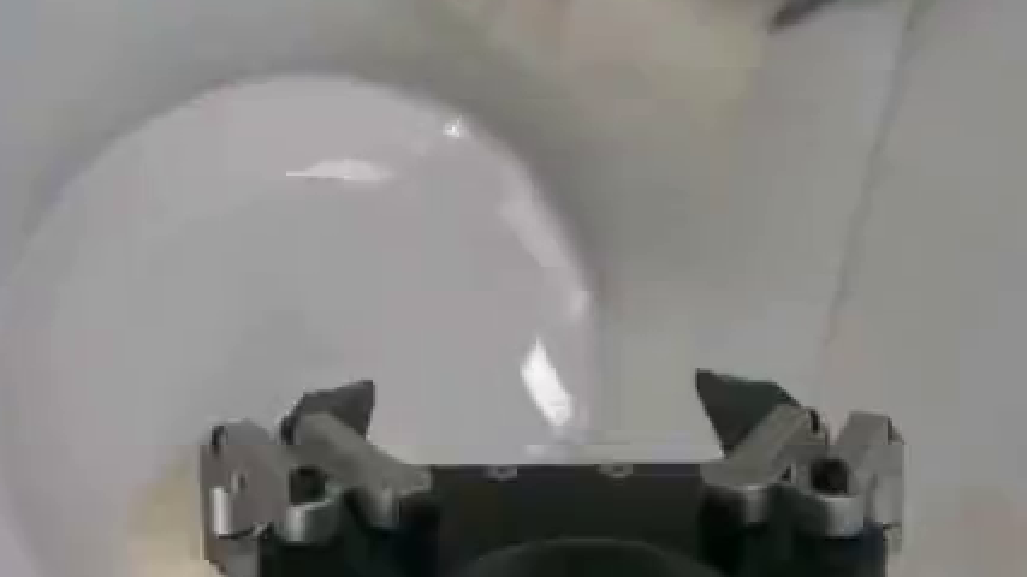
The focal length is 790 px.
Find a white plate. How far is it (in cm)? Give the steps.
Pixel: (309, 239)
Opposite edges: (5, 477), (532, 187)
Span in pixels = √((532 − 5)² + (477 − 187)²) = 602 px
Physical span ≈ 29.9 cm
Distance from the camera = focal length × physical span ÷ span in pixels = 790 × 29.9 ÷ 602 = 39.2 cm
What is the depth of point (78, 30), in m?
0.384
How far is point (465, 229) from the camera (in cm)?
44.6
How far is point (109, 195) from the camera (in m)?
0.376
